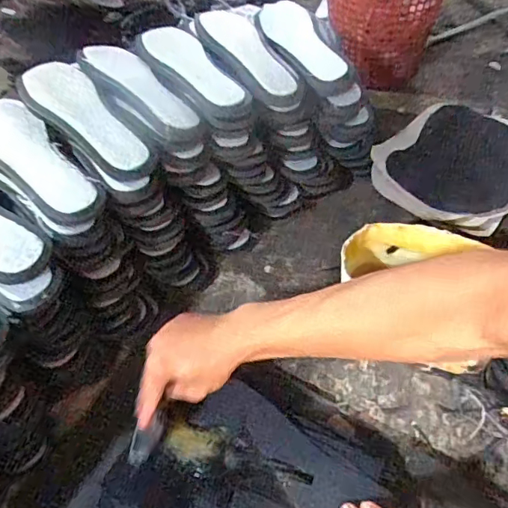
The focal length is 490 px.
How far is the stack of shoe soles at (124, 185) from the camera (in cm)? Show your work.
Edges: (41, 63), (204, 286)
True size ~ 37.0 cm
Size in pixels = sqrt((204 - 41)**2 + (286 - 63)**2) = 276 px
Depth = focal length * true size / size in pixels = 490 * 37.0 / 276 = 65.7 cm
